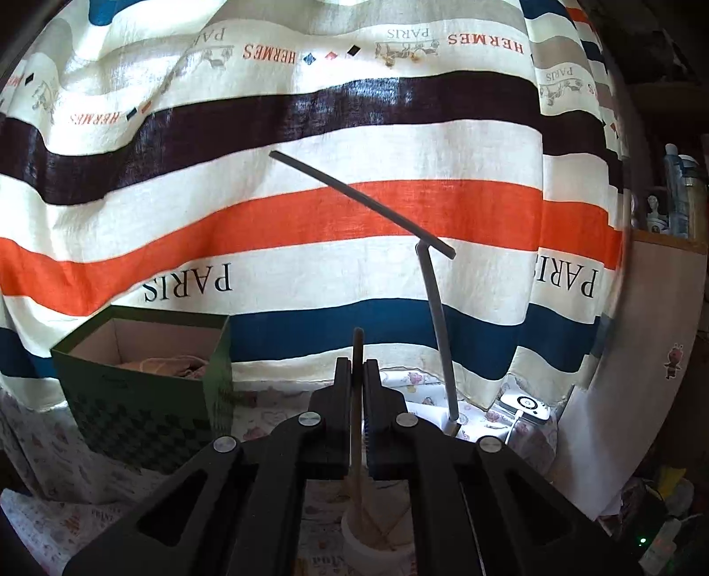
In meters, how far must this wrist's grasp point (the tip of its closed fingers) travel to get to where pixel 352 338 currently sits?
0.212

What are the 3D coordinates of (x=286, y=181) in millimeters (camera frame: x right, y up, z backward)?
(-78, 133, -291)

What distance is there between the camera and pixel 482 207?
23.2 centimetres

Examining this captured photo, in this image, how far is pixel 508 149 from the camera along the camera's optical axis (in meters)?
0.202

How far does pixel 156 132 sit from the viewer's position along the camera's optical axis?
0.503 ft

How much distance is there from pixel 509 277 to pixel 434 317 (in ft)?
0.290

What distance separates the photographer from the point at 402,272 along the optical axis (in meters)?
0.313

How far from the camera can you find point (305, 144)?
0.275m

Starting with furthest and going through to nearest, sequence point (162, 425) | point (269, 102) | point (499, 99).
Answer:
point (269, 102) > point (499, 99) > point (162, 425)

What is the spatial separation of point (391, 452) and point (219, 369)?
0.209 meters

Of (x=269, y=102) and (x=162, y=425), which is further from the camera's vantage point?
(x=269, y=102)

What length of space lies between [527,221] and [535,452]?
0.424 m

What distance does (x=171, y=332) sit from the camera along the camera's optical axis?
268mm

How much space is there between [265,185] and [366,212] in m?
0.124

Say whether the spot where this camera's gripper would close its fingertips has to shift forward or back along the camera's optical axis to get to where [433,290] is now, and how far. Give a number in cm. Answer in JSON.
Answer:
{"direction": "forward", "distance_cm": 13.7}

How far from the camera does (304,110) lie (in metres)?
0.261

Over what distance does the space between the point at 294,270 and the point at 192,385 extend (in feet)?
0.591

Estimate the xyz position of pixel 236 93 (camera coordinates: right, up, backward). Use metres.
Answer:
(-0.109, 0.190, -0.185)

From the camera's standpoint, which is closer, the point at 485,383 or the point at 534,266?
the point at 534,266

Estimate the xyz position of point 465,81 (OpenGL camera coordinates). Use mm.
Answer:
(116, 221, -198)

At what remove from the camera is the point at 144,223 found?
194 mm

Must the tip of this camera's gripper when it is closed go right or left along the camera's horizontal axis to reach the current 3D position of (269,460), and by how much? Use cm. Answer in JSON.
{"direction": "left", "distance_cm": 2.1}

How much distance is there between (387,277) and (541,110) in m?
0.333

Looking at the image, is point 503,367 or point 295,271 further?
point 295,271

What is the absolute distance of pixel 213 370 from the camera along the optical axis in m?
0.200

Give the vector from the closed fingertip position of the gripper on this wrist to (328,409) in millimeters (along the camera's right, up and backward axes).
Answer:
(-8, -2, 47)

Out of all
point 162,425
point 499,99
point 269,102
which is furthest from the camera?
point 269,102
